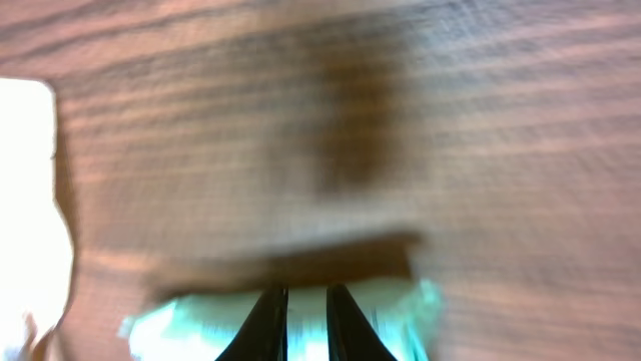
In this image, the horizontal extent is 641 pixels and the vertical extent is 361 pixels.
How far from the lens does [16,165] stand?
125mm

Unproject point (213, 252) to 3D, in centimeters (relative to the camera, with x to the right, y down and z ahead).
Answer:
(-4.4, 3.1, 13.7)

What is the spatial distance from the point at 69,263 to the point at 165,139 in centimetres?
7.6

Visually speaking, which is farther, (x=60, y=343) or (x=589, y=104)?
(x=60, y=343)

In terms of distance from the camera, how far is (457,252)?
122 mm

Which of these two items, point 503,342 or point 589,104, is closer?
point 589,104

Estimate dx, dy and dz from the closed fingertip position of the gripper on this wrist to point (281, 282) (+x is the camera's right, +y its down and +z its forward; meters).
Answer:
(-0.015, 0.009, 0.043)

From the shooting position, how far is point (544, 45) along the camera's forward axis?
0.319 ft

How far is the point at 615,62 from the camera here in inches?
3.78

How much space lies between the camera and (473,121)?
10.7 centimetres

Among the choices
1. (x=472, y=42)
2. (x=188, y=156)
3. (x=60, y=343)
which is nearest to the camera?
(x=472, y=42)

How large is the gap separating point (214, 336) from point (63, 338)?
0.111 m

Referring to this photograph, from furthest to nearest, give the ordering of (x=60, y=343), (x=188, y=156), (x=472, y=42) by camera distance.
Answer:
(x=60, y=343), (x=188, y=156), (x=472, y=42)

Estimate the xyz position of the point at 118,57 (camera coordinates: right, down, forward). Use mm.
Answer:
(-72, -44, 116)

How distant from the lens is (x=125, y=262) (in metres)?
0.146

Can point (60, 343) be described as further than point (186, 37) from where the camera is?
Yes

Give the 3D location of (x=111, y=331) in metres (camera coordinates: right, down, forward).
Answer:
(-0.103, 0.076, 0.161)

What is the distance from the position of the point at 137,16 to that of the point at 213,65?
0.100 feet

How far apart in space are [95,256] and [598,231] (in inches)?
8.00

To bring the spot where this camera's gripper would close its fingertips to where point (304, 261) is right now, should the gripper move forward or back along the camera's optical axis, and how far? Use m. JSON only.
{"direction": "forward", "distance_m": 0.038}

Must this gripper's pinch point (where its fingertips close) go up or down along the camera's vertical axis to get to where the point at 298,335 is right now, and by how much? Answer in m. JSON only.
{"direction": "down", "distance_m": 0.018}

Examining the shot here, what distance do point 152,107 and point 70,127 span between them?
0.038m

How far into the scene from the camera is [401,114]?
10.9 cm

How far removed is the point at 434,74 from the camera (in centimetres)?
10.4

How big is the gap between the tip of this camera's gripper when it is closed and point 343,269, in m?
0.038

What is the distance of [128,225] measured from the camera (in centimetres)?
13.9

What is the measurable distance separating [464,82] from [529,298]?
8.7 cm
